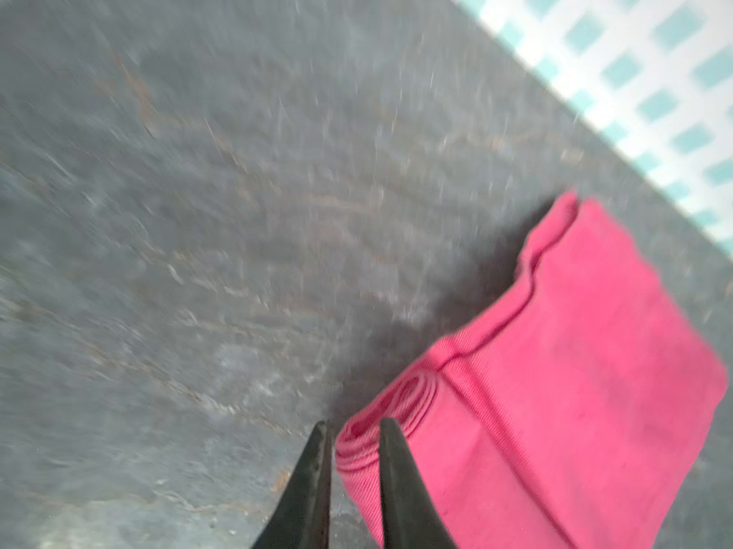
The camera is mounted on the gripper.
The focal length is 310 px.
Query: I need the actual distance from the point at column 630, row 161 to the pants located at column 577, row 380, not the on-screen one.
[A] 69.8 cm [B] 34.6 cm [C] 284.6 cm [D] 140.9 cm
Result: B
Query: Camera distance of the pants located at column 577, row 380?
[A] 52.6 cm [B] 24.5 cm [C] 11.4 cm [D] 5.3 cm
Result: B
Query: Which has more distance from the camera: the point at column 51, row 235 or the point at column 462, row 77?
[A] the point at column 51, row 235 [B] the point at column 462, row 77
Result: B
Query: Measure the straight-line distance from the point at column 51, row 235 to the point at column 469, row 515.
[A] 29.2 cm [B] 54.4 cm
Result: A
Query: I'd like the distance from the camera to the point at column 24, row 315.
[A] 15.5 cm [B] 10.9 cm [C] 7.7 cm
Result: A
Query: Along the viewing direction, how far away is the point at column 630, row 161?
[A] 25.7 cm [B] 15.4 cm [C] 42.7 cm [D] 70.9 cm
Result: C
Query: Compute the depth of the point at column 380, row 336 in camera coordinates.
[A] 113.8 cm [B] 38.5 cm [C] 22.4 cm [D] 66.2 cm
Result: C
